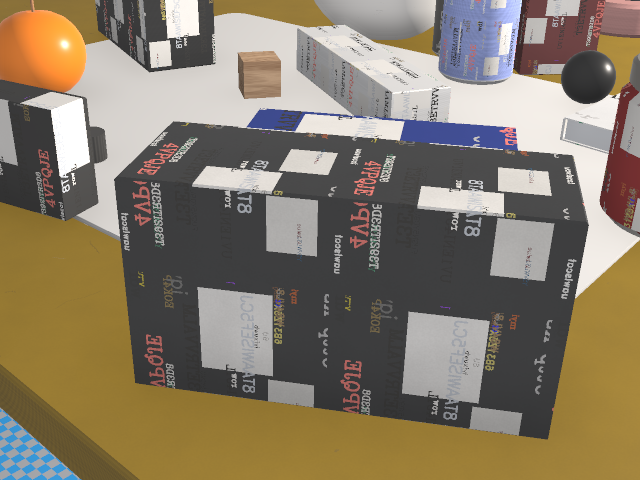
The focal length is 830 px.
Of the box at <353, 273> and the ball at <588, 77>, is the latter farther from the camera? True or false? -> True
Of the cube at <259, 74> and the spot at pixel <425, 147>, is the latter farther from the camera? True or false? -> False
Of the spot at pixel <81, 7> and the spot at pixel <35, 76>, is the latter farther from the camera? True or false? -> False
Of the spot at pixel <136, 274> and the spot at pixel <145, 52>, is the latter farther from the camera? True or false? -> True
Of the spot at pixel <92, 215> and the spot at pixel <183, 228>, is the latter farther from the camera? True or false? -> False
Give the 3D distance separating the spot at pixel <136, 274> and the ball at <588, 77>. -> ~46.0 centimetres
